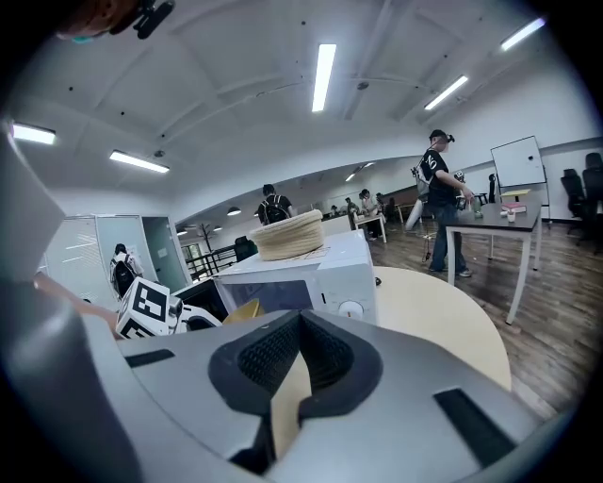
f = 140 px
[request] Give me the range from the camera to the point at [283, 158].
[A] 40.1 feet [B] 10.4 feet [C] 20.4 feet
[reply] B
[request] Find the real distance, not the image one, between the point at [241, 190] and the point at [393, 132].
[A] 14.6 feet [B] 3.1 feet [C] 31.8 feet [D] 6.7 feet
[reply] A
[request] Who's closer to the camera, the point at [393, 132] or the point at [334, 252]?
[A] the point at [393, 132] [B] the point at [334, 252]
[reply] B
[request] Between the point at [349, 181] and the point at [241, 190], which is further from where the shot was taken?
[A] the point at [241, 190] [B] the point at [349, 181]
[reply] B
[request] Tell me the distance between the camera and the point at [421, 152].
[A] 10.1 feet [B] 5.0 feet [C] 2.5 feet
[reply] A
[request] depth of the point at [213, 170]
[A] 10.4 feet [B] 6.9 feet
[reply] A
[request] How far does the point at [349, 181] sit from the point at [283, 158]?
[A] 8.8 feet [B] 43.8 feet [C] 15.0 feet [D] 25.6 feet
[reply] A
